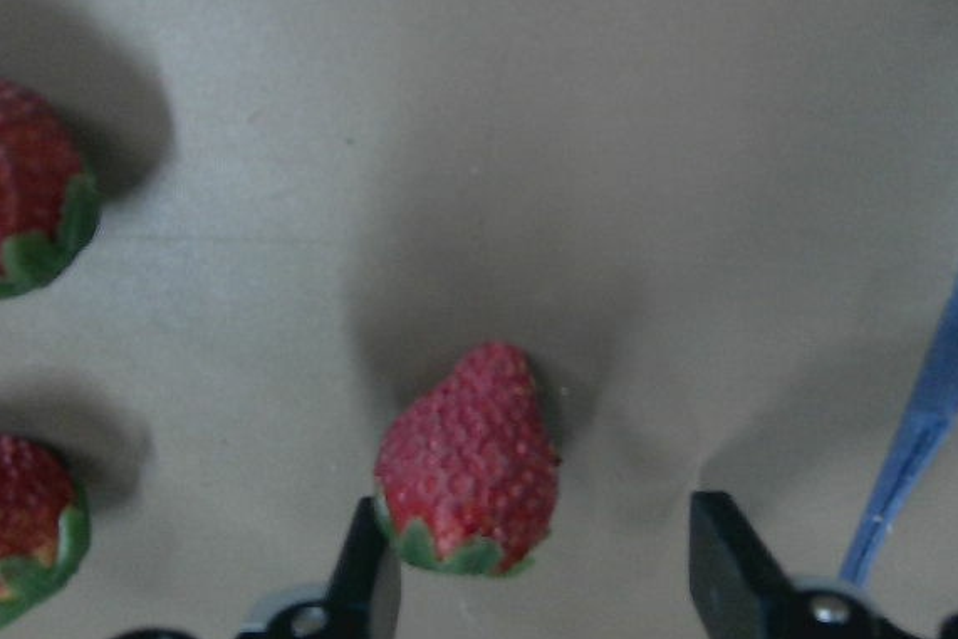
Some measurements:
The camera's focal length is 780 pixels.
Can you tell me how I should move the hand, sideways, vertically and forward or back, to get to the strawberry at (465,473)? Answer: left 15 mm; up 29 mm; back 41 mm
